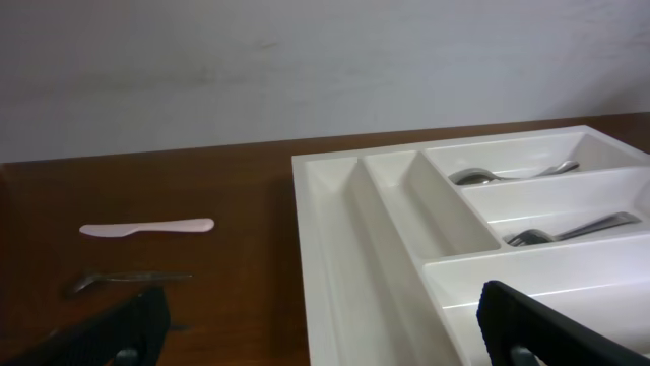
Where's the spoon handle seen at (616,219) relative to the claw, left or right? right
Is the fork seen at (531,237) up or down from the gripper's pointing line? down
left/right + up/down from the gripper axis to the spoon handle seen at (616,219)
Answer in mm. right 331 millimeters and down 127 millimeters
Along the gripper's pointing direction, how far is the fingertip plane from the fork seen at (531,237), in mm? 213 millimeters
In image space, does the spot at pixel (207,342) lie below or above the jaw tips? below
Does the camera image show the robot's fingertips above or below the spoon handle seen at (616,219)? below
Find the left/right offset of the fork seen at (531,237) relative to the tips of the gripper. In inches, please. right 8.5 inches
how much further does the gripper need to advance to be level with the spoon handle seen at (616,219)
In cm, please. 24.5 centimeters
